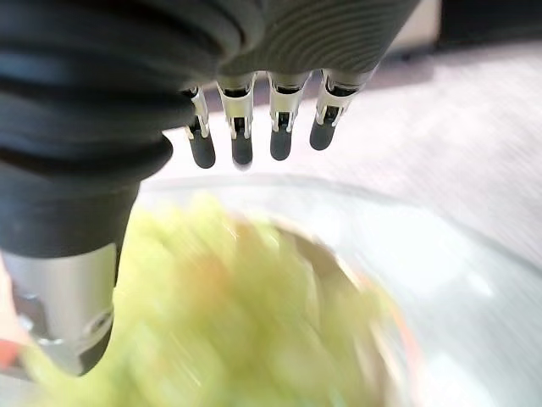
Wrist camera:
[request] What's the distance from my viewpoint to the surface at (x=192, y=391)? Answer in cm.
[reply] 10.4 centimeters
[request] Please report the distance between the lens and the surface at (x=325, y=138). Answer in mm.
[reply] 170 millimeters
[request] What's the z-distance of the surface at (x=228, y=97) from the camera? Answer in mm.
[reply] 129 millimeters
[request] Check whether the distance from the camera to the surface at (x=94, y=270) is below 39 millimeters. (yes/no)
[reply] no
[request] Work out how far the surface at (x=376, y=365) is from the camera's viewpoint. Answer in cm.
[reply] 12.6 centimeters
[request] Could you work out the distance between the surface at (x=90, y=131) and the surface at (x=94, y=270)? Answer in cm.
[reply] 3.5 centimeters
